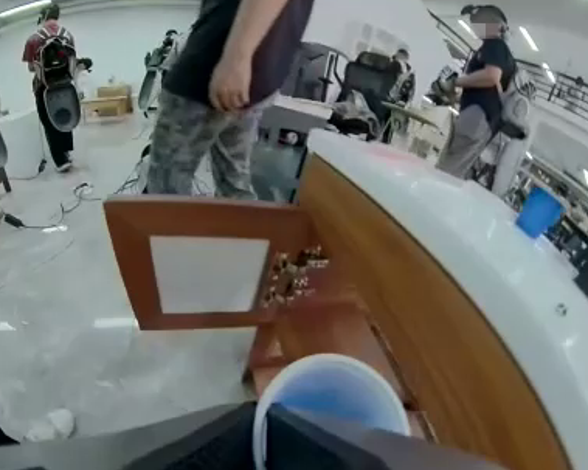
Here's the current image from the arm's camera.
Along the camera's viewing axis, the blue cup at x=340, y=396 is 10.8 cm out.
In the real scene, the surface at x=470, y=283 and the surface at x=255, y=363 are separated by 66.9 cm, point to point.
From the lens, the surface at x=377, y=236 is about 19.0 cm away.
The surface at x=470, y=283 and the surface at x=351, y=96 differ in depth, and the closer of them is the surface at x=470, y=283.
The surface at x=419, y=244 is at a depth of 15.4 cm.
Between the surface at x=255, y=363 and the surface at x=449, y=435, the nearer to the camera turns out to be the surface at x=449, y=435.
